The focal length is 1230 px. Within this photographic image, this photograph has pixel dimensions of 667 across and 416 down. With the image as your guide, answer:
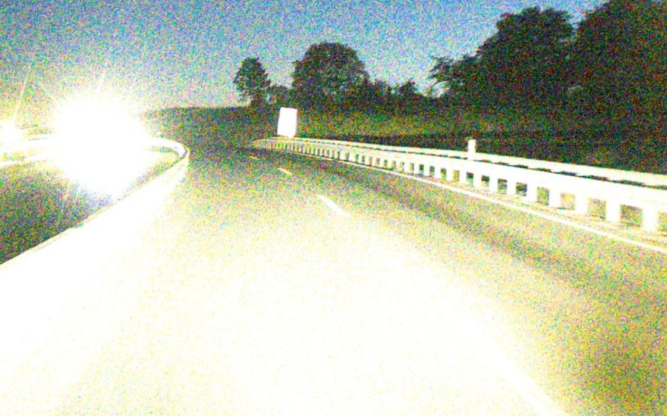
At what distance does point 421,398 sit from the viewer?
7126 mm

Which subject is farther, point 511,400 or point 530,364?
point 530,364

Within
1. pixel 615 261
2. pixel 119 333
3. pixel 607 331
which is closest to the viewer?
pixel 119 333

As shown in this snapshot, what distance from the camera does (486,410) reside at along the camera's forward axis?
6888mm

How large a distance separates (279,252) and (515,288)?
374 centimetres

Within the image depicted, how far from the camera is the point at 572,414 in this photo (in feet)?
22.1

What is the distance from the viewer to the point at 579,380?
770 centimetres

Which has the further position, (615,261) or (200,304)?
(615,261)

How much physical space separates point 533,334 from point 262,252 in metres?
6.07

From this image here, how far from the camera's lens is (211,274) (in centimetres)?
1262

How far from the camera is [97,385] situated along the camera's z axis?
7.32m

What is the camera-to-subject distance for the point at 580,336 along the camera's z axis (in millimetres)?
9565

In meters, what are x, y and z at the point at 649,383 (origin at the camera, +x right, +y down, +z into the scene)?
(1.94, 1.02, 7.66)

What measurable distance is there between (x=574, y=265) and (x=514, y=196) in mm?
14105

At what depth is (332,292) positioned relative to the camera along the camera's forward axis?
11.4 m

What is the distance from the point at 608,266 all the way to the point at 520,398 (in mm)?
7463

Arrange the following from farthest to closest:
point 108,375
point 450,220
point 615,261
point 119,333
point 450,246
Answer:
point 450,220
point 450,246
point 615,261
point 119,333
point 108,375

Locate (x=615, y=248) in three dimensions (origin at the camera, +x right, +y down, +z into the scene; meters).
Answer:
(3.73, 0.51, 16.40)

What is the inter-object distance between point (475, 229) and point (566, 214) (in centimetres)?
440

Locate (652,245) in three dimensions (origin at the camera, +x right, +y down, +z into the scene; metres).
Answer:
(4.30, 0.48, 16.72)

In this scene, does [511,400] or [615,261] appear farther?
[615,261]

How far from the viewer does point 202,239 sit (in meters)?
16.7

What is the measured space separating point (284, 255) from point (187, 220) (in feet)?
17.6
